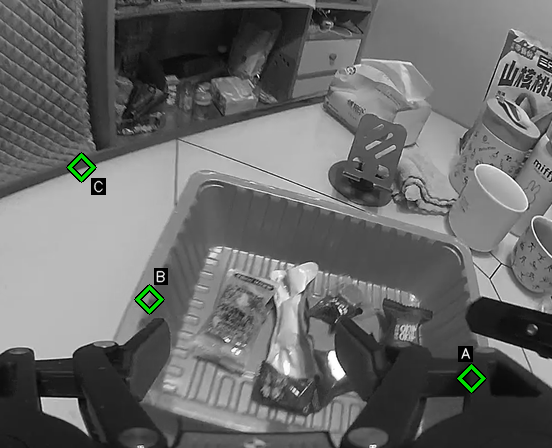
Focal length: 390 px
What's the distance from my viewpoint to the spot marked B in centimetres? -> 25.2
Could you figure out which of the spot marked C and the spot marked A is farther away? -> spot marked C
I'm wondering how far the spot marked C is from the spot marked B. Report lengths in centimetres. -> 25.2
